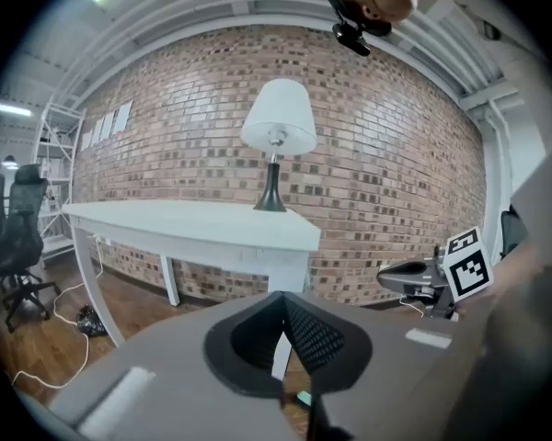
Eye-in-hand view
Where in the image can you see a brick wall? (x=383, y=154)
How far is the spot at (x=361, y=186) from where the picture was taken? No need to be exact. 29 in.
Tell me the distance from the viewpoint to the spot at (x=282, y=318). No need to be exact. 4 in.
